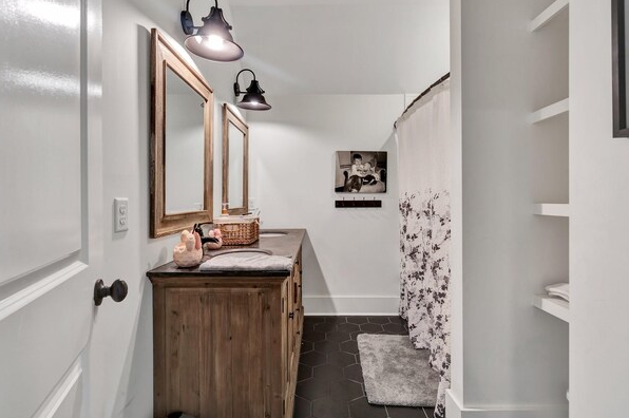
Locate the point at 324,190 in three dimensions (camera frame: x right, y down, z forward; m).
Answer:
(0.11, -0.21, 3.18)

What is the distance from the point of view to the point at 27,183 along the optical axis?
432 mm

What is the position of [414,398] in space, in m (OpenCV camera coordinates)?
(0.62, 1.18, 1.85)

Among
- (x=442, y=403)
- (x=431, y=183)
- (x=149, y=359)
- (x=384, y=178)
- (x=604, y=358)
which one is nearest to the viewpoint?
(x=604, y=358)

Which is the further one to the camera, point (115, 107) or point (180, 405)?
point (180, 405)

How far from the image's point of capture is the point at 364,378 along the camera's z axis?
205 centimetres

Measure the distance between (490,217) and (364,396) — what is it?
1358 mm

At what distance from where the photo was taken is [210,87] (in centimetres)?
196

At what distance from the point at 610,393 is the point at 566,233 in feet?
2.74

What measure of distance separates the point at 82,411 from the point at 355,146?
2.93 m

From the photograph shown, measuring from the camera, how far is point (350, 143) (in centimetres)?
317

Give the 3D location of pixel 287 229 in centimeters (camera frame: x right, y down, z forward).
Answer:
(-29, 22, 311)

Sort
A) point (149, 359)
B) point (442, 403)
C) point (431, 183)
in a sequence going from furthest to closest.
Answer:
1. point (431, 183)
2. point (442, 403)
3. point (149, 359)

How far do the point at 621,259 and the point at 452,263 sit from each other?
2.57ft

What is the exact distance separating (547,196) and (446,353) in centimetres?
108

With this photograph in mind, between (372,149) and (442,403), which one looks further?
(372,149)

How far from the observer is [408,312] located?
103 inches

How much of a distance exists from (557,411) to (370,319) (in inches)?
68.7

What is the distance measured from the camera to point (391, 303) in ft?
10.3

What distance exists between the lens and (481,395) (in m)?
1.42

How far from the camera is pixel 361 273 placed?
3.17 meters

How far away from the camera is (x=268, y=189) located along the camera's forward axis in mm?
3189

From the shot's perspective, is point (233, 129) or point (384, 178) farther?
point (384, 178)
